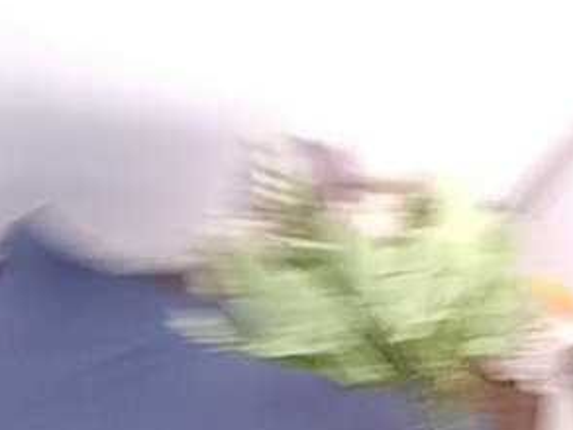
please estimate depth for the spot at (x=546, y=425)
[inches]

28.0 in

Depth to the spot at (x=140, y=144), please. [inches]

21.7 in

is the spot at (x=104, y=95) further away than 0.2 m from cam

yes

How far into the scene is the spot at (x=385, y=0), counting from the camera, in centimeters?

55.5 cm

